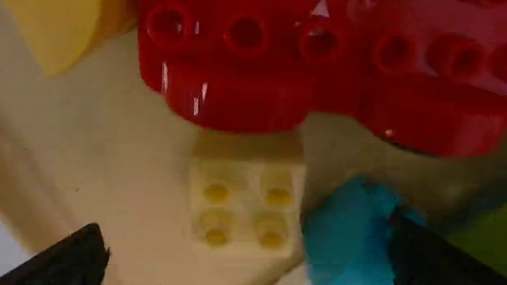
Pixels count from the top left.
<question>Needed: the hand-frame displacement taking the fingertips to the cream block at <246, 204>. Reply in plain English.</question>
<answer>0.0 cm left, 0.9 cm up and 0.4 cm forward from the fingertips.</answer>
